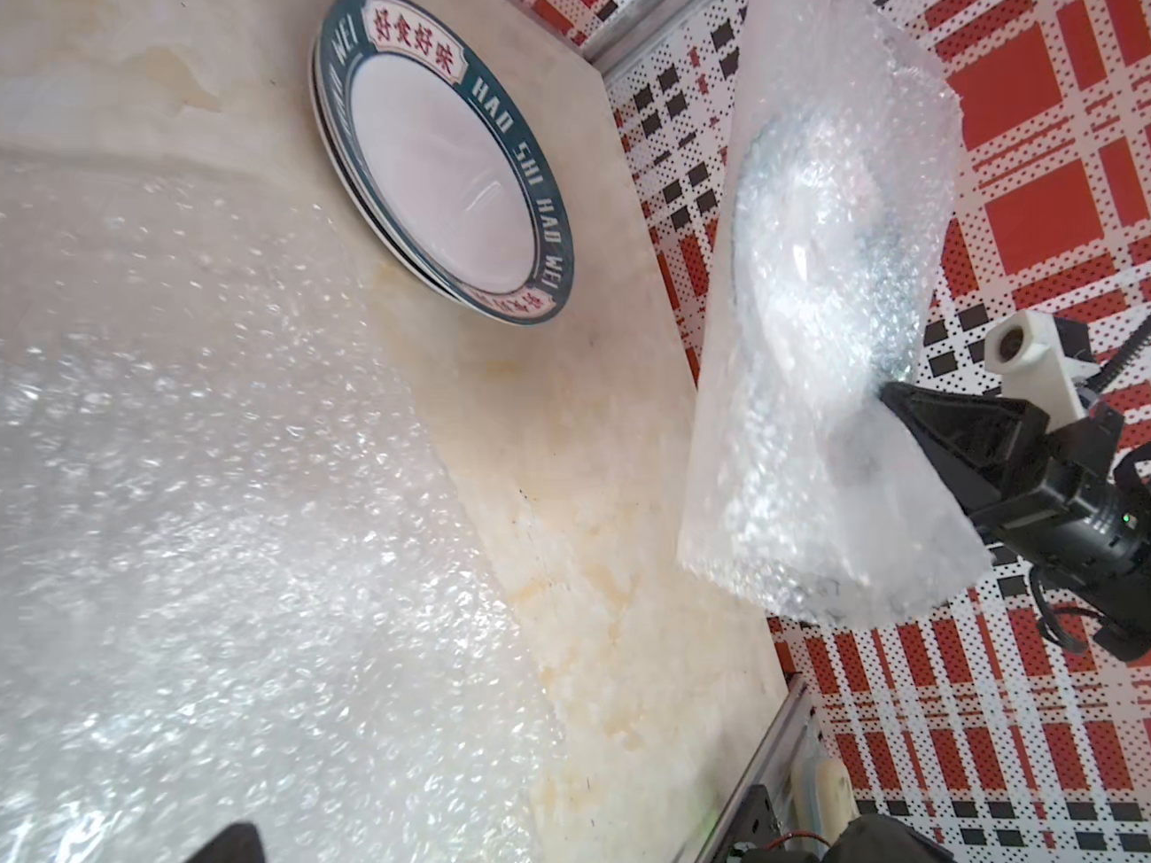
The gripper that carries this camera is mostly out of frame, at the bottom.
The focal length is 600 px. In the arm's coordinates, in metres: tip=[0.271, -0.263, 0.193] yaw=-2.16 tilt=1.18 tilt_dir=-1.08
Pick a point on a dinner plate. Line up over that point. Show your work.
Dinner plate: at (442, 166)
Going straight down, the gripper lands at: (148, 855)
Error right in the image ≈ 0.065 m
Error up in the image ≈ 0.387 m
Image right, in the arm's axes = (cos(yaw), sin(yaw)) = (cos(-2.16), sin(-2.16)) = (-0.556, -0.831)
Image up, in the arm's axes = (-sin(yaw), cos(yaw)) = (0.831, -0.556)
Move = error right * image right + error up * image up = 0.065 * (-0.556, -0.831) + 0.387 * (0.831, -0.556) = (0.285, -0.269) m
Goal = tip + move = (0.271, -0.263) + (0.285, -0.269) = (0.556, -0.532) m
Length of the move = sqrt(0.285^2 + (-0.269)^2) = 0.392 m
Lined up already (within 0.02 m)? 0.392 >= 0.02, so no
